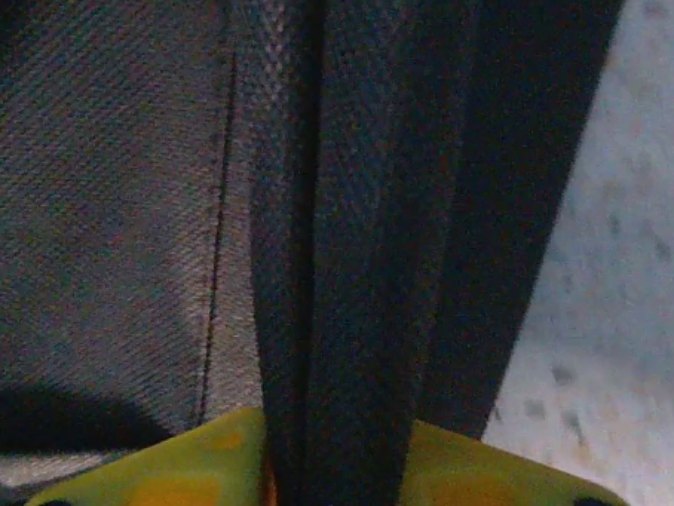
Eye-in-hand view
Prompt: Can you tell how far the student bag seen at [27, 189] is from the camera?
(a) 4.7 inches (b) 8.3 inches
Response: (a) 4.7 inches

Prompt: Which is nearer to us in this shot, the black strap seen at [339, 232] or the point at [6, 362]?
(a) the point at [6, 362] (b) the black strap seen at [339, 232]
Response: (b) the black strap seen at [339, 232]

Prompt: Which is the more distant of the point at [364, 404] and the point at [100, 379]?
(a) the point at [100, 379] (b) the point at [364, 404]
Response: (a) the point at [100, 379]

